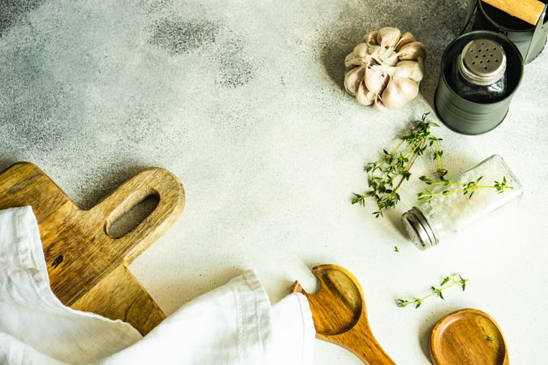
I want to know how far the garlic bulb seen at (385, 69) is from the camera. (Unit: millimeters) 651 millimeters
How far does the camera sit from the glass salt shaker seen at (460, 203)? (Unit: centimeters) 63.4 centimeters
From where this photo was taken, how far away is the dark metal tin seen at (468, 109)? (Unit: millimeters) 632 millimeters
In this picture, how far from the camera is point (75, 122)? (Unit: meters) 0.696 meters
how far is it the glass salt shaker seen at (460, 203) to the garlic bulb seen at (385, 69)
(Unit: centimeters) 11.3 centimeters
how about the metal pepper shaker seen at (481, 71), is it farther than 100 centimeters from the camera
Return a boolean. false
